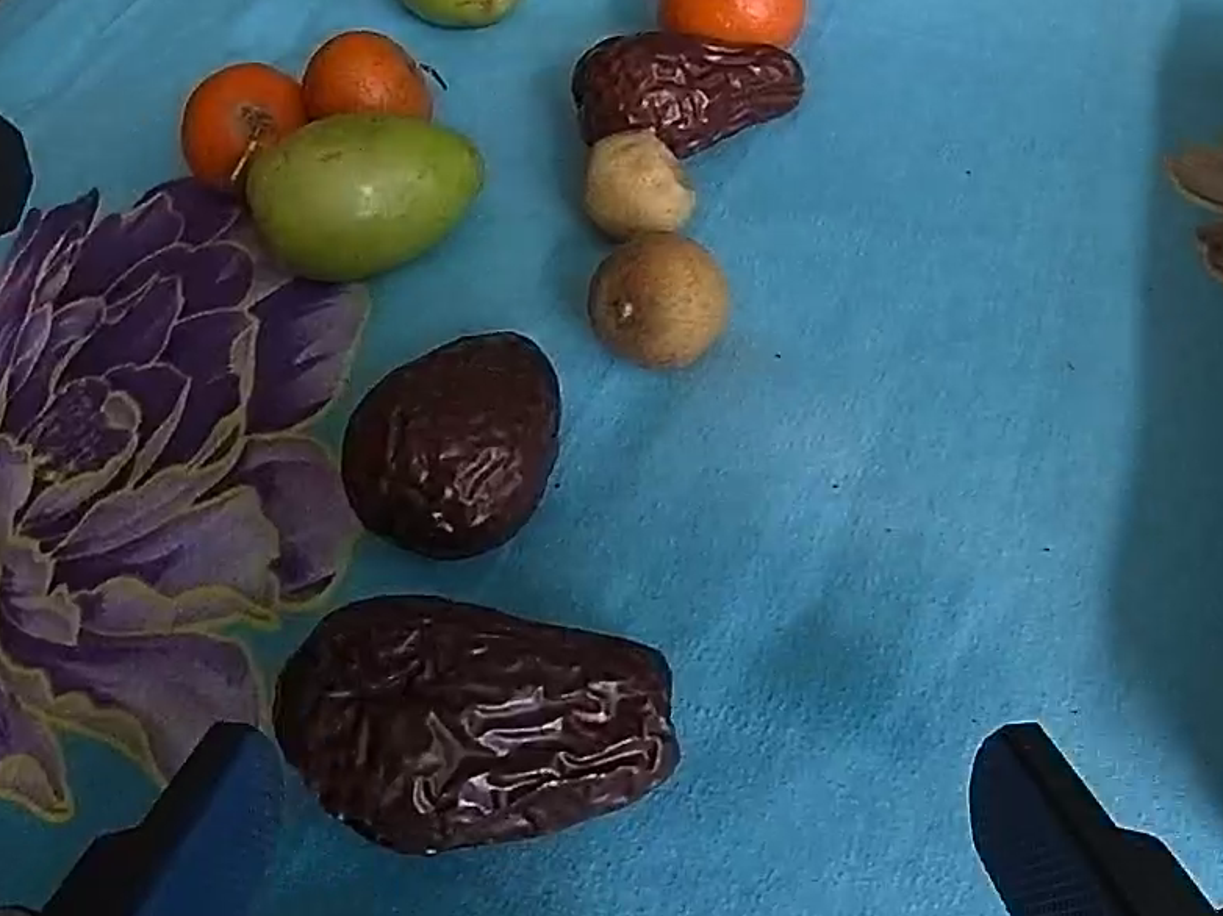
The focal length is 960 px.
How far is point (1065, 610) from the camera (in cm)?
13.8
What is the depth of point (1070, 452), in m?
0.15
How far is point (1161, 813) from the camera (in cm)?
11.8
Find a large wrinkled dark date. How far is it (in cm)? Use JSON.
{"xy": [437, 722], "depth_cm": 11.8}
